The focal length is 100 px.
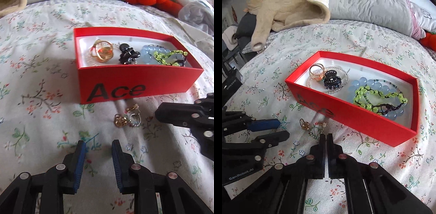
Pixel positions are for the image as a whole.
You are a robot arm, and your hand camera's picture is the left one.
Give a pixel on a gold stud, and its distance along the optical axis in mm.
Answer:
[133,107], 155 mm

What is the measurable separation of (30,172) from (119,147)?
0.312 feet

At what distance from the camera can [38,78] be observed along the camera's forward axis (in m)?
0.15

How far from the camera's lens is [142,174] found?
67 millimetres

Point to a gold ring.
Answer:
(103,51)

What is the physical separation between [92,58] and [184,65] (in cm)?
14.3

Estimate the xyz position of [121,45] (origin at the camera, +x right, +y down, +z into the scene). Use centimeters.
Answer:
(1.8, -7.3, 13.0)

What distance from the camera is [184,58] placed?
144 mm

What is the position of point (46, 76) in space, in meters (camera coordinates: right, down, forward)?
(-0.086, -0.045, 0.153)

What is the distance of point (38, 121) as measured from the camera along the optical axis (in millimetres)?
119

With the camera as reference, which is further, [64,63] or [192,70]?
[64,63]

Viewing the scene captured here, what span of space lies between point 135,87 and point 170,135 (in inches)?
2.88

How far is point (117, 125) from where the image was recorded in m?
0.14

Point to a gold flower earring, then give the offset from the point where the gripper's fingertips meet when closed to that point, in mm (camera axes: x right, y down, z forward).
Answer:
[119,121], offset (23, -21, 14)

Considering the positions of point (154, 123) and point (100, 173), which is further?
point (154, 123)

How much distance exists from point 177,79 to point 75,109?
139 mm

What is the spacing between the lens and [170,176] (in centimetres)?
6.3

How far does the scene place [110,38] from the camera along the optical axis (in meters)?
0.16

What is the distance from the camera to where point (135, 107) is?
0.15 meters

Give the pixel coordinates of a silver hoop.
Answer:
(135,119)

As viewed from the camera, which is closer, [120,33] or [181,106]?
[181,106]
